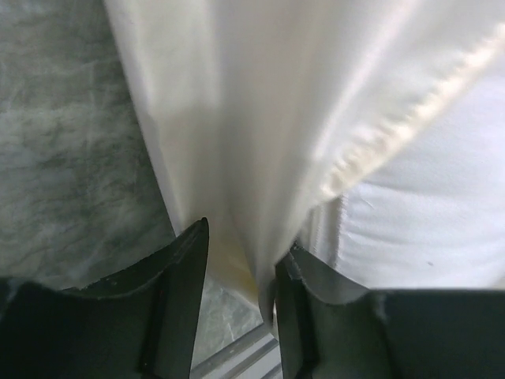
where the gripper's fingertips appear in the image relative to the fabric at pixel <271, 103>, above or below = below
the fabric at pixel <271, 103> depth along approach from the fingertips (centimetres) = 2.8
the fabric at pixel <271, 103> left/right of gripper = right
